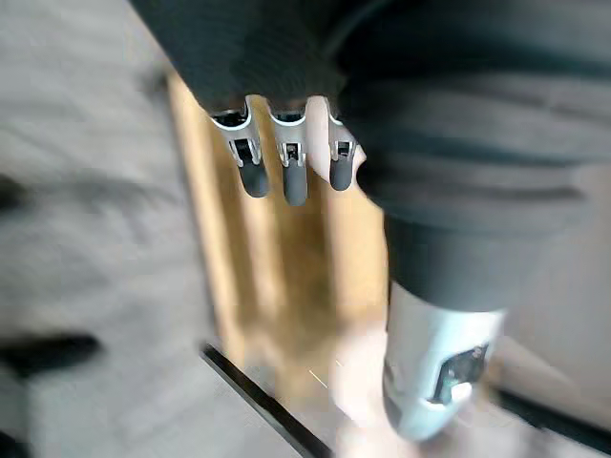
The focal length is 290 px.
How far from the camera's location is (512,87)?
0.040m

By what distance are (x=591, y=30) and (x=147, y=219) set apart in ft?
2.137

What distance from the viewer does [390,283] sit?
71 millimetres

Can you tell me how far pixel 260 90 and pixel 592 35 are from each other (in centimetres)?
6.2

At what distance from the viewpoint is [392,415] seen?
0.086m

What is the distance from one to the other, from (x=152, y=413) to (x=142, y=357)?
13.3cm

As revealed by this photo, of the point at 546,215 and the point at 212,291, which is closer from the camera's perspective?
the point at 546,215

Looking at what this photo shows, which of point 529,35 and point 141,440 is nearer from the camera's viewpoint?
point 529,35

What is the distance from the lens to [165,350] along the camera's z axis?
0.627 m

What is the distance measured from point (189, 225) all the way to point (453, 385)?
25.40 inches

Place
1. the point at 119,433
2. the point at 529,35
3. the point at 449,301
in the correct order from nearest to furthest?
the point at 529,35, the point at 449,301, the point at 119,433

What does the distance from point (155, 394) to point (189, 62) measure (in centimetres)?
74.0

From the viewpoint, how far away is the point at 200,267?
26.07 inches

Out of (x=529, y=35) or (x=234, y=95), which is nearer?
(x=529, y=35)

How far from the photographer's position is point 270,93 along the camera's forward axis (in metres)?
0.073

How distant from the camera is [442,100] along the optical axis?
43 mm

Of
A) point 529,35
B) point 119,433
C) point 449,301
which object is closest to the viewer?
point 529,35

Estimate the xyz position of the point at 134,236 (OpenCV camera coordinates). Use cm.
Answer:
(-34.8, -0.2, 56.2)

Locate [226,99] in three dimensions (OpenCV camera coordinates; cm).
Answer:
(-2.3, -3.7, 7.8)

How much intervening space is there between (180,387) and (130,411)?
0.331 feet

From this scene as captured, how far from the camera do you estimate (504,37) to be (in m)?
0.037

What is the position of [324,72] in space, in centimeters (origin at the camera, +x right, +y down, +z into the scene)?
(0.2, -3.4, 6.1)

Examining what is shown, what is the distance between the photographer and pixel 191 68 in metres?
0.067
